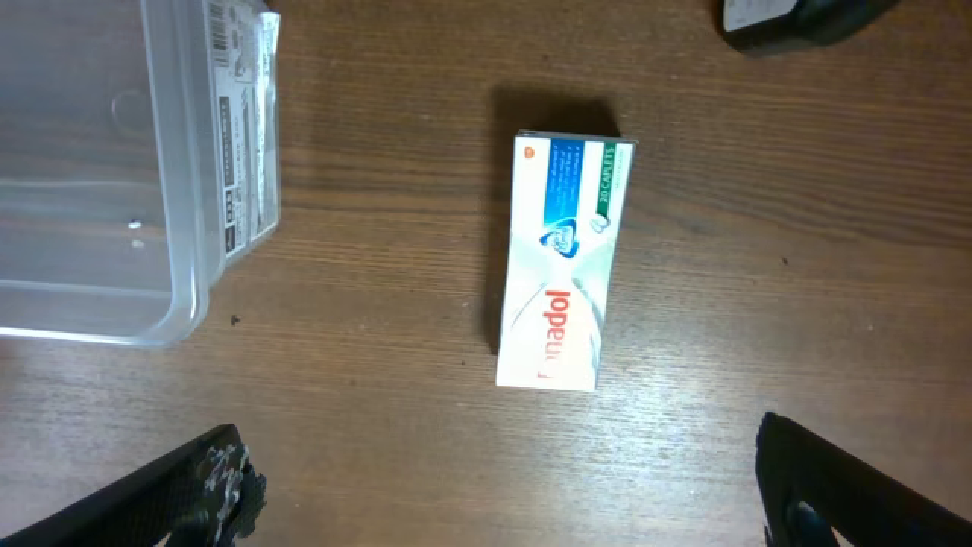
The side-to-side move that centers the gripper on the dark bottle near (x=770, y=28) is 10.8 centimeters right.
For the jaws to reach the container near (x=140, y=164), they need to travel 16.7 centimeters left, 2.0 centimeters up and 16.4 centimeters forward.
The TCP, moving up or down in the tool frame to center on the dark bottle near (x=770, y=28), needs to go 7.8 centimeters up.
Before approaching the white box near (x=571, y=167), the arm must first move 3.7 centimeters right and 2.4 centimeters up.
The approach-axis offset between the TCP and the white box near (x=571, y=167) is 13.7 centimeters.
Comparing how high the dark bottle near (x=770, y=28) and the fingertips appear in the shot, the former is higher.
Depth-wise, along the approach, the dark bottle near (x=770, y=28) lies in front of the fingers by 13.4 centimeters.
